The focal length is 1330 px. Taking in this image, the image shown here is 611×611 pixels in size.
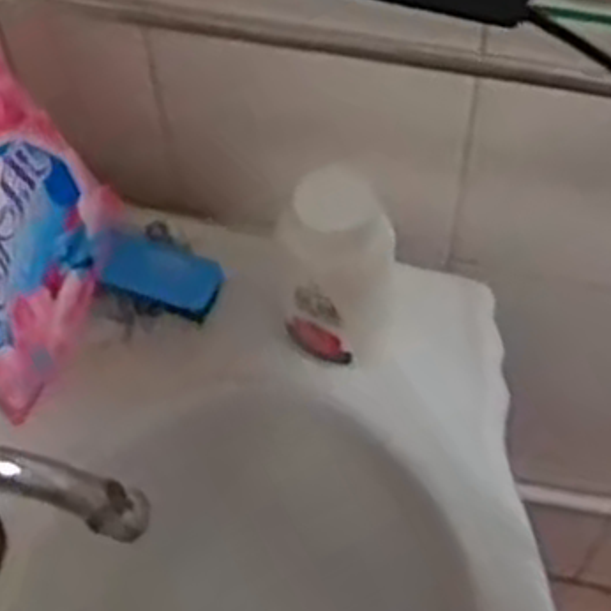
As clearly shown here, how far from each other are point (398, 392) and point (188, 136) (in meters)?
0.221

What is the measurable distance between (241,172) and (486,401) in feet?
0.752

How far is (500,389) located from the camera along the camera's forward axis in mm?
862

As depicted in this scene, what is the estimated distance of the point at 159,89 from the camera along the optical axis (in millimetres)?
860

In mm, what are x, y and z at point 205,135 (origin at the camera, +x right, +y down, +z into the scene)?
(-67, -115, 887)

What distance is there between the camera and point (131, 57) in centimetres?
83.9

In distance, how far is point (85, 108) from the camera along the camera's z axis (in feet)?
2.838

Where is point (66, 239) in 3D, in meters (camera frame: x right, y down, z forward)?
(-0.153, -0.043, 0.847)

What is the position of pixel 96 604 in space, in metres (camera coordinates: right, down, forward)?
(-0.137, 0.195, 0.883)

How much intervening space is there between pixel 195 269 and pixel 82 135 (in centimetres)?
12.3

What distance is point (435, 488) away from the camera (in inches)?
32.79

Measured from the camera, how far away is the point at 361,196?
2.382ft

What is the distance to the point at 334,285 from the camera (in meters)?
0.769

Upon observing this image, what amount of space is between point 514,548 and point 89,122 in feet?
1.260

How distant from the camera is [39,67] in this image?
841 millimetres

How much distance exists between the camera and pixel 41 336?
0.839 metres

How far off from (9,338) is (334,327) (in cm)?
19.4
